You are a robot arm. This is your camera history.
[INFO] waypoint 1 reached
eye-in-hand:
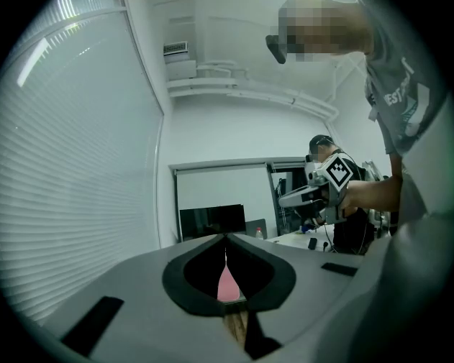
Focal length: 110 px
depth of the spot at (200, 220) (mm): 943
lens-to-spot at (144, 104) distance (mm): 654
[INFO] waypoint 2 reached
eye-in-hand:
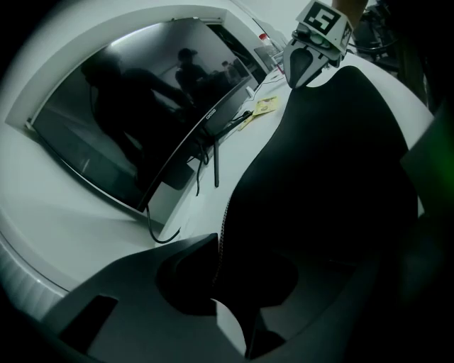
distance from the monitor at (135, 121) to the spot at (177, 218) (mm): 278
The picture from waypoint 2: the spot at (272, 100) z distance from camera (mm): 277
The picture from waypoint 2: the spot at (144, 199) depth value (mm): 203
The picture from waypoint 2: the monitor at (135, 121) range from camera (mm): 167
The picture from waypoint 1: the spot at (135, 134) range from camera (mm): 594
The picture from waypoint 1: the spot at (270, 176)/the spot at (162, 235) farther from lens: spot at (270, 176)
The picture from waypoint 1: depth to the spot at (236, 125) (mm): 1516
